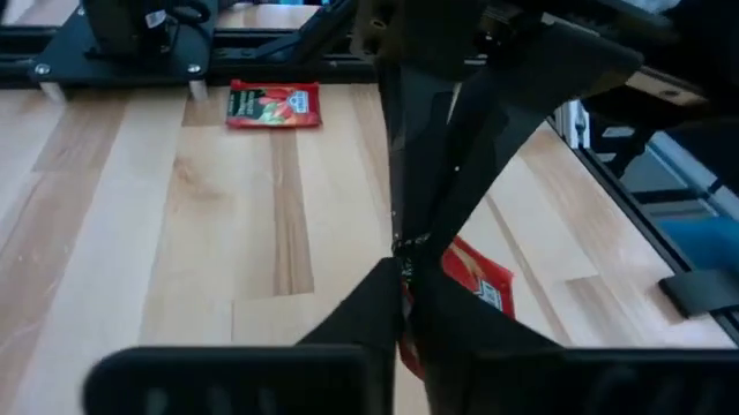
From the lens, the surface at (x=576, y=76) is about 100 millimeters away.
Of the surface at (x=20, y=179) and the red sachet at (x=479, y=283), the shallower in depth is the red sachet at (x=479, y=283).
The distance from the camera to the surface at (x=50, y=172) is 245 millimeters.
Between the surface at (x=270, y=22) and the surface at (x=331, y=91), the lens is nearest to the surface at (x=331, y=91).
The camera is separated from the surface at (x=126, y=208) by 232 millimeters.
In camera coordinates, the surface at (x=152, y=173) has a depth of 254 millimeters.
